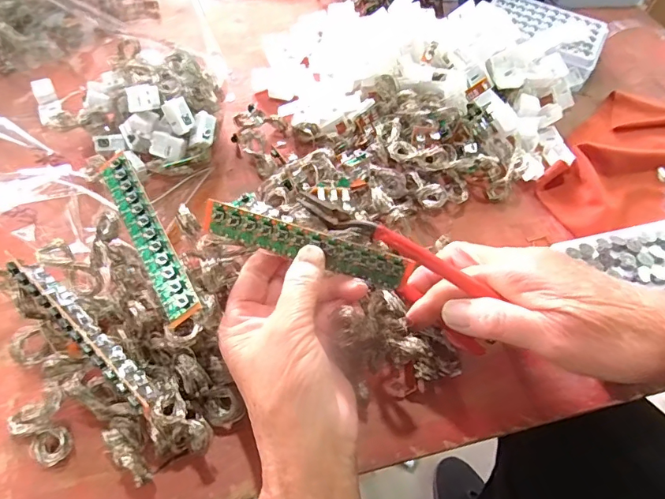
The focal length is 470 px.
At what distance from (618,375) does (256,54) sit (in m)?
0.43

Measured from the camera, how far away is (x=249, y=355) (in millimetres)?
241

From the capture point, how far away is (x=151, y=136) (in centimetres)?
37.0

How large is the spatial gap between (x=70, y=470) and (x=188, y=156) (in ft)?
0.78

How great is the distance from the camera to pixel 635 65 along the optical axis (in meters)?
0.53

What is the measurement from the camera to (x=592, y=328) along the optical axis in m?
0.23

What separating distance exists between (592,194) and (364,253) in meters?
0.24

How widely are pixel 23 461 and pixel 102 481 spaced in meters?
0.05

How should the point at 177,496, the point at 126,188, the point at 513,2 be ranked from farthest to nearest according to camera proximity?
1. the point at 513,2
2. the point at 126,188
3. the point at 177,496

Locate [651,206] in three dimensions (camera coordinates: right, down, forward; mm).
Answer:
(276, -38, 418)

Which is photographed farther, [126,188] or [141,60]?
[141,60]

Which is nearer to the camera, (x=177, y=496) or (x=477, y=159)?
(x=177, y=496)

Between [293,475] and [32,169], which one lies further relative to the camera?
[32,169]

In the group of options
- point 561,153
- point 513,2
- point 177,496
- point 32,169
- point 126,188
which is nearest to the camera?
point 177,496

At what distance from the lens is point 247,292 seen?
27.5cm

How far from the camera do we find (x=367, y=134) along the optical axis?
0.40 meters

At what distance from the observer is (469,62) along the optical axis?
1.494 ft

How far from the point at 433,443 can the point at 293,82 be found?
1.111 feet

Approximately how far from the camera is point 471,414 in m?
0.30

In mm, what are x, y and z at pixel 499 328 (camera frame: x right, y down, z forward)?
(86, 40, 245)

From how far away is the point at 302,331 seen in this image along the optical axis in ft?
0.78

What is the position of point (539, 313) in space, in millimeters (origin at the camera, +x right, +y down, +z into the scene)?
(104, 32, 240)

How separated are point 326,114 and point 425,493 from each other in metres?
0.63
